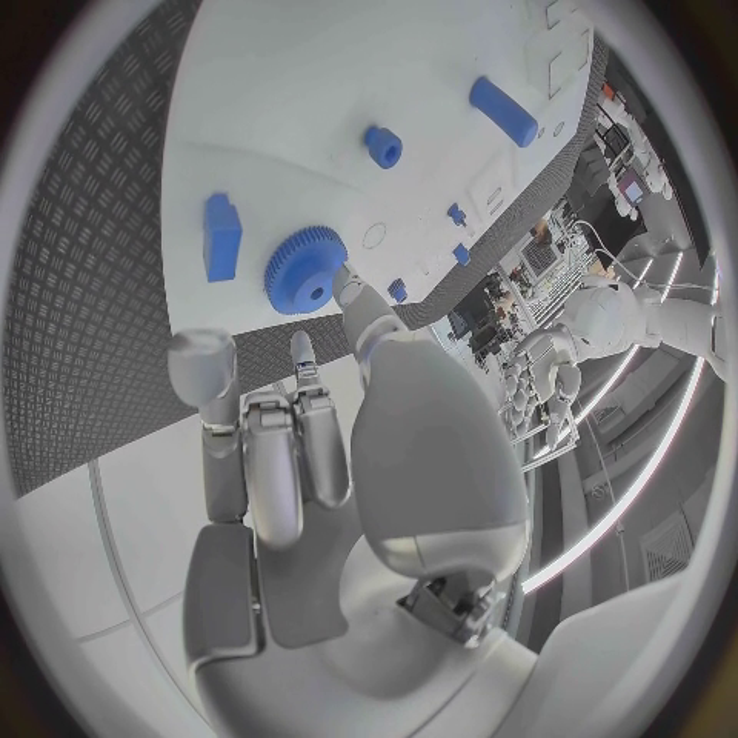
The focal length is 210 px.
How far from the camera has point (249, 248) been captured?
0.312 feet

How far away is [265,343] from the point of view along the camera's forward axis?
0.19m

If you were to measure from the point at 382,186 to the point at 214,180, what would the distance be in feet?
0.30

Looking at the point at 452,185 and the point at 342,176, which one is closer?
the point at 342,176

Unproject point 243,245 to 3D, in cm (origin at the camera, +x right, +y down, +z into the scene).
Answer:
(-6.2, -5.2, 9.0)

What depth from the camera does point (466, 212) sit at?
7.99 inches

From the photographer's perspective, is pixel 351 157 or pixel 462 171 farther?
pixel 462 171

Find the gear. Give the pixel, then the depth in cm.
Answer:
[306, 269], 11.9 cm

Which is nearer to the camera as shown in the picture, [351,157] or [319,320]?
[351,157]

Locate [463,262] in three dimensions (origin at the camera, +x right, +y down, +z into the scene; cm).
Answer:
(15.2, -12.9, 27.4)

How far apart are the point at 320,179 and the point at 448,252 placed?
243 millimetres

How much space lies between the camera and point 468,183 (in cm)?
15.8

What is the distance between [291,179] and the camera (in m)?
0.08

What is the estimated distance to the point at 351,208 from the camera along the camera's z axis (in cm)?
12.1

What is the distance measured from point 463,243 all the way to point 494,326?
154.1cm

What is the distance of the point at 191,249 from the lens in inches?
2.67

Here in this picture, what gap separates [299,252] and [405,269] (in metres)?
0.16

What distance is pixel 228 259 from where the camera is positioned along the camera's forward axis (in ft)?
0.22
